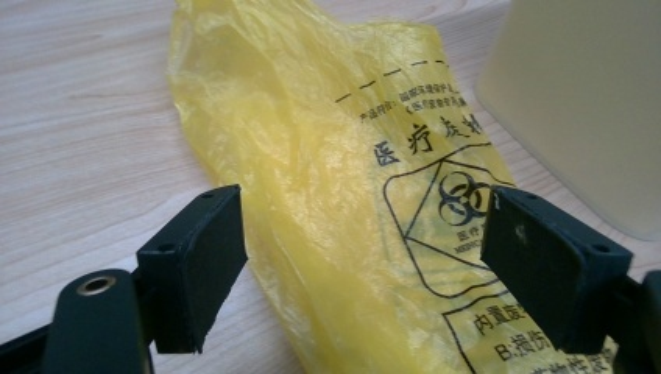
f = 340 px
> If I'm looking through this camera, how far away is the surface at column 270, row 223 in mm? Roughly is fine. Leave out the unit.
137
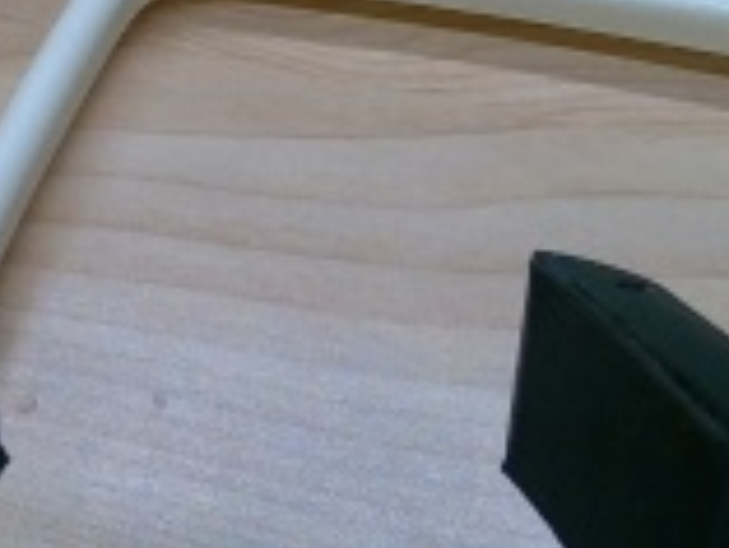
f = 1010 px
> If I'm looking through this camera, how far away is the surface at column 174, row 253 in mm? Roughly is fine. Leave out the unit.
164
